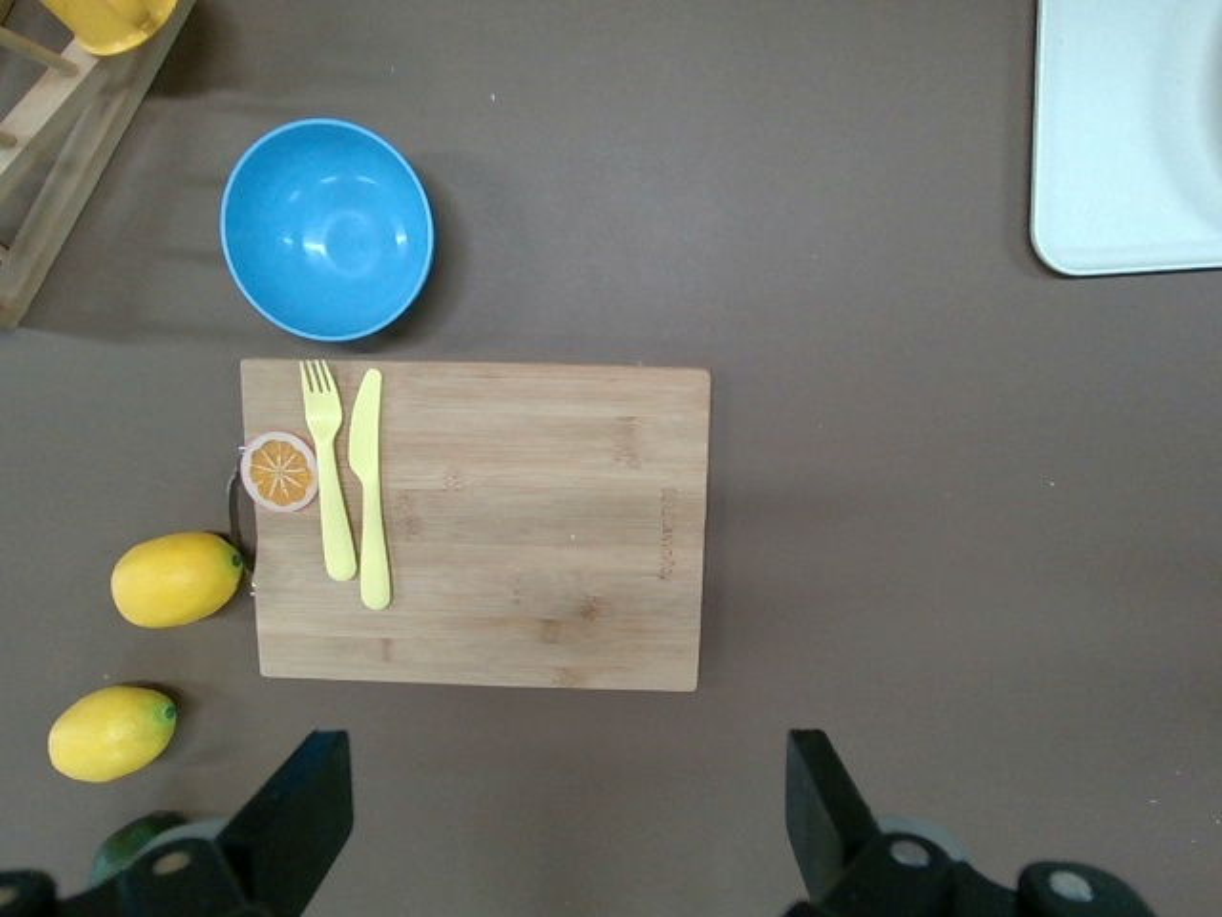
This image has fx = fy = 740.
the cutting board at (x=545, y=486) depth value = 524 mm
width across the orange = 53 mm
the cutting board at (x=545, y=486)–the orange at (x=277, y=459) distance = 191 mm
